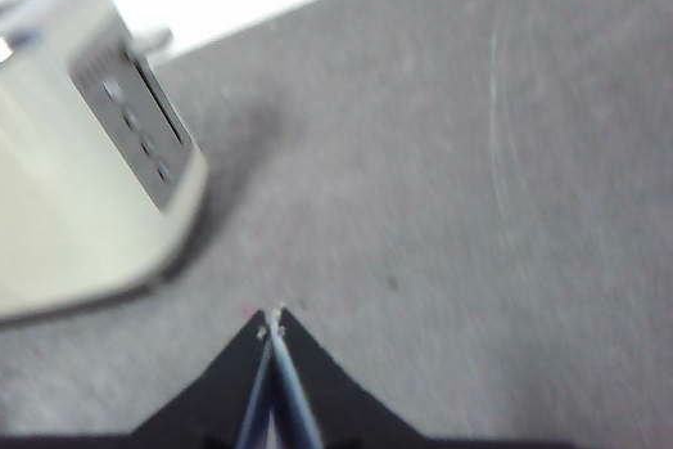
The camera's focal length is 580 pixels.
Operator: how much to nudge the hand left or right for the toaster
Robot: 13.8 centimetres left, roughly.
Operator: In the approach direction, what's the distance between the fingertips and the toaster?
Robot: Roughly 21.6 centimetres.
